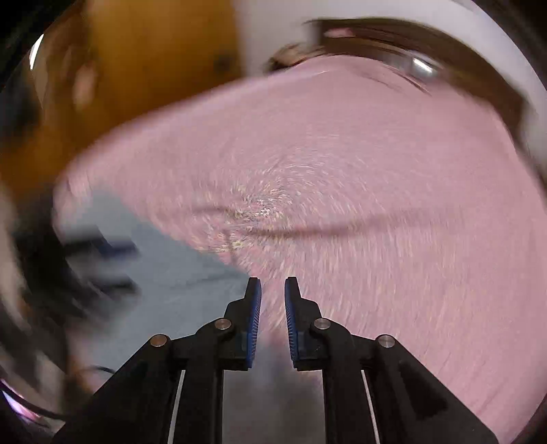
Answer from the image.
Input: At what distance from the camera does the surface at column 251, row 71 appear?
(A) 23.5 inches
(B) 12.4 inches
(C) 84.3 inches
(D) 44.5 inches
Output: (C)
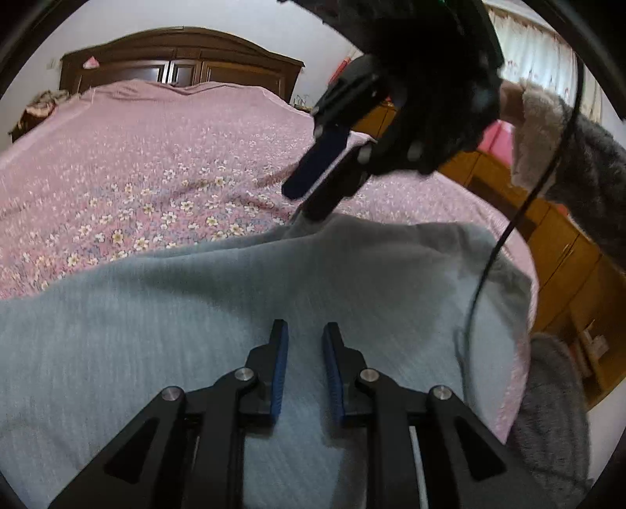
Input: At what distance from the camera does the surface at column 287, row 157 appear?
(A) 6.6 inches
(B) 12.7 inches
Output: (B)
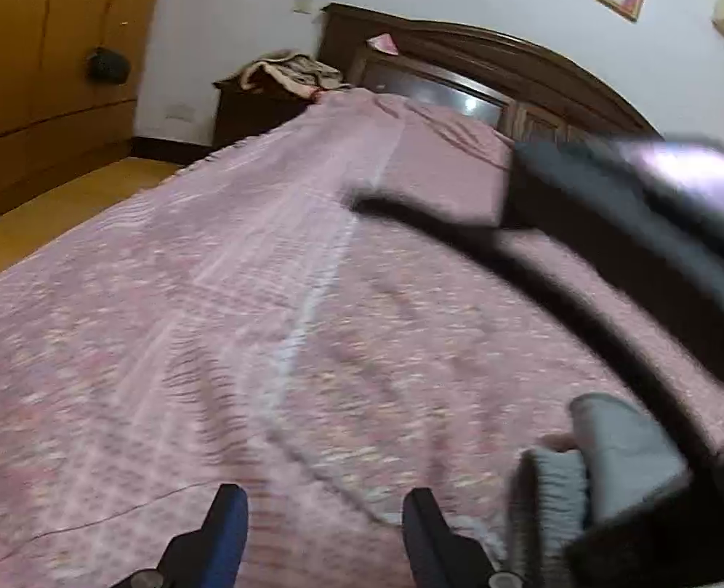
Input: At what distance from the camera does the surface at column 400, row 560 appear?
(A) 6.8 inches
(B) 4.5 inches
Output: (A)
